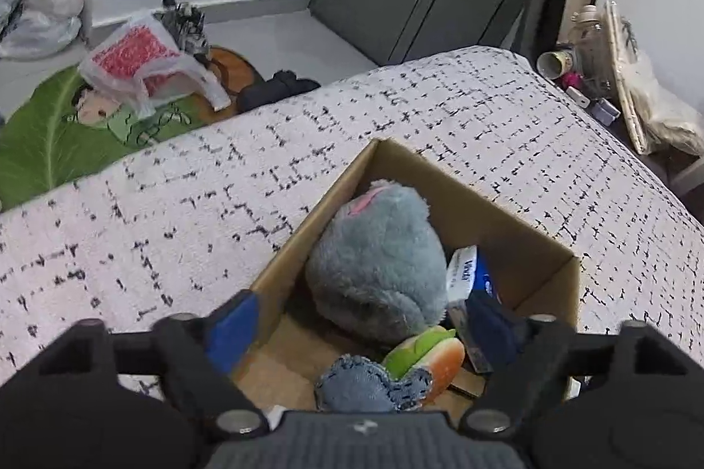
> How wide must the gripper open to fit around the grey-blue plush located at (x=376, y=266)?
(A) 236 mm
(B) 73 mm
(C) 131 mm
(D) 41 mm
B
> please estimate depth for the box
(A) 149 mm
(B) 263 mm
B
